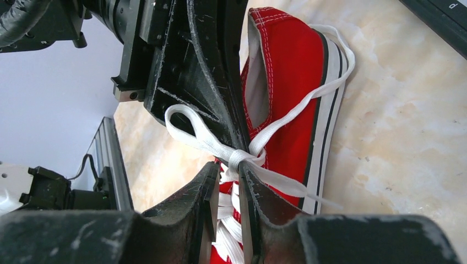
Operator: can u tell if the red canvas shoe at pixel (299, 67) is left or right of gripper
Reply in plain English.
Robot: Right, that's it.
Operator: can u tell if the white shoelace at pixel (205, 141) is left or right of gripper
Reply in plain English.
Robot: Left, that's it.
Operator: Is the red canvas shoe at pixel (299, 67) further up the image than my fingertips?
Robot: Yes.
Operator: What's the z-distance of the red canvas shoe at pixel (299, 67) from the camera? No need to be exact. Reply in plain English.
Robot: 17 cm or so.
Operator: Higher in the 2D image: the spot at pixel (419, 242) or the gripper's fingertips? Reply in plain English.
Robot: In the 2D image, the gripper's fingertips appear higher than the spot at pixel (419, 242).
